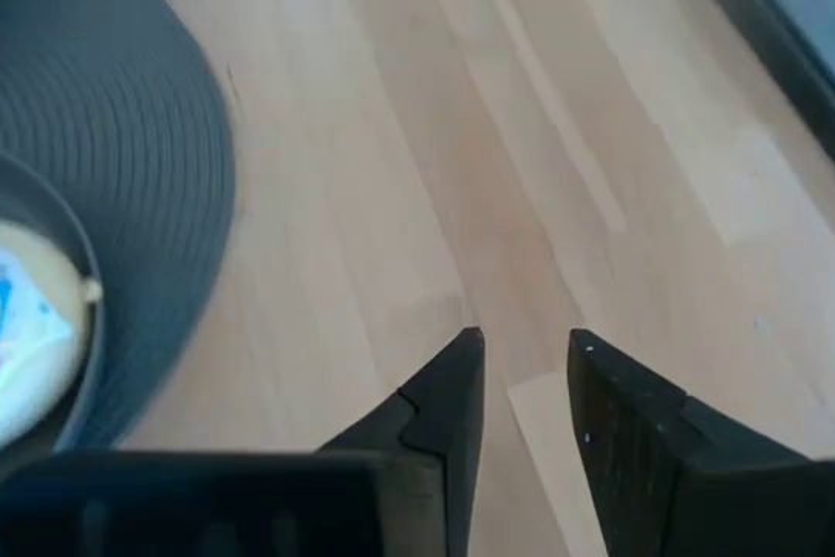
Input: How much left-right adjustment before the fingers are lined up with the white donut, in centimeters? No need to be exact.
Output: Left: 15 cm
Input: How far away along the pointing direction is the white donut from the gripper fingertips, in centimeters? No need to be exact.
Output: 5 cm
